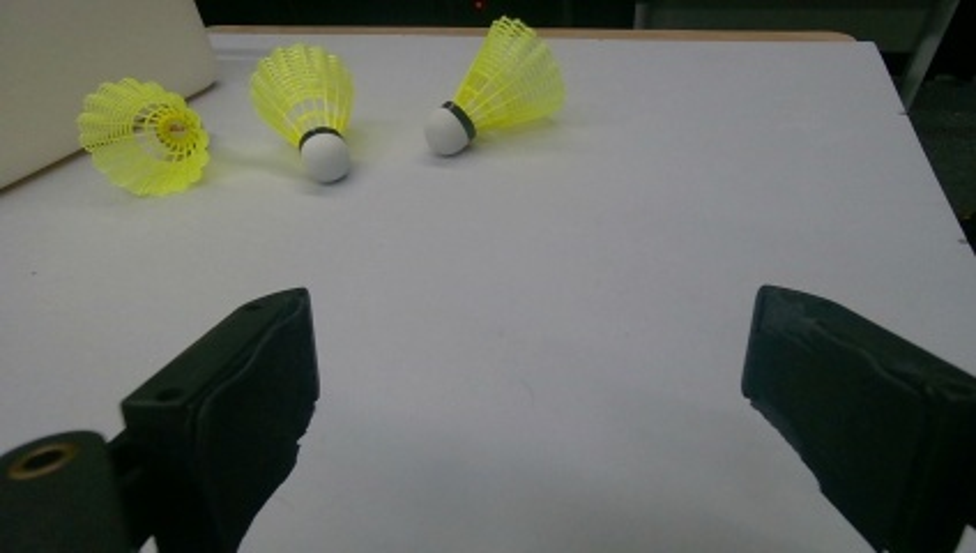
Width across the shuttlecock at (302, 77), please.
Answer: A grasp on the shuttlecock at (302, 77) requires a jaw opening of about 5.6cm.
the depth at the shuttlecock at (302, 77)?
Answer: From the viewpoint of this photo, the shuttlecock at (302, 77) is 29.0cm away.
